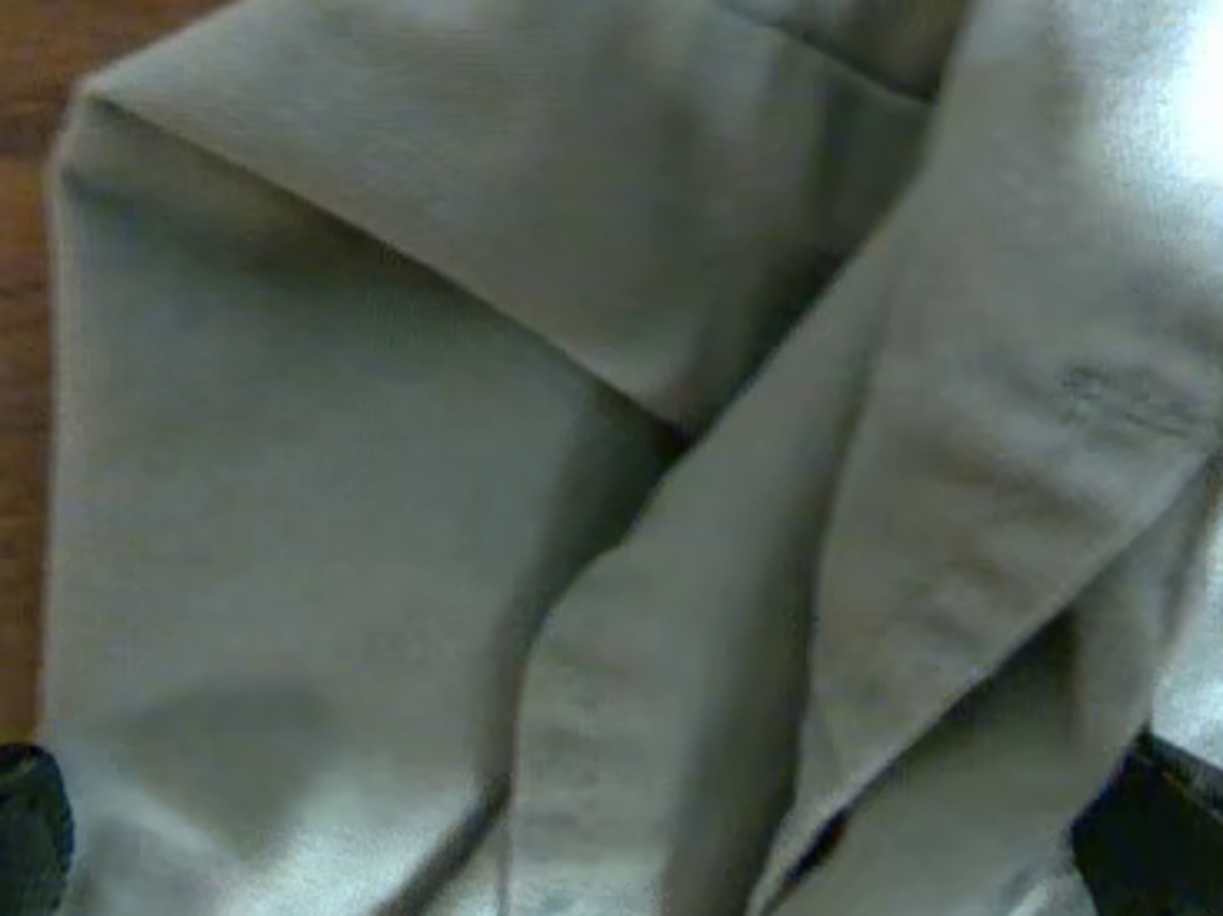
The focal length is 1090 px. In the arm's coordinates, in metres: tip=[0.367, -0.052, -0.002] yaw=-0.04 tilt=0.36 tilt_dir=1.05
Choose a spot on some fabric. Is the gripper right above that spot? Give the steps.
Fabric: at (844, 301)
Where the gripper would land: (566, 796)
Gap right in the image: about 0.023 m
Gap up in the image: about 0.044 m
Image right, in the arm's axes = (cos(yaw), sin(yaw)) = (cos(-0.04), sin(-0.04)) = (0.999, -0.040)
Image up, in the arm's axes = (-sin(yaw), cos(yaw)) = (0.040, 0.999)
Move = gap right * image right + gap up * image up = 0.023 * (0.999, -0.040) + 0.044 * (0.040, 0.999) = (0.025, 0.043) m
Goal = tip + move = (0.367, -0.052) + (0.025, 0.043) = (0.392, -0.009) m
Length of the move = sqrt(0.025^2 + 0.043^2) = 0.050 m
Lined up (within 0.02 m)? 0.050 >= 0.02, so no
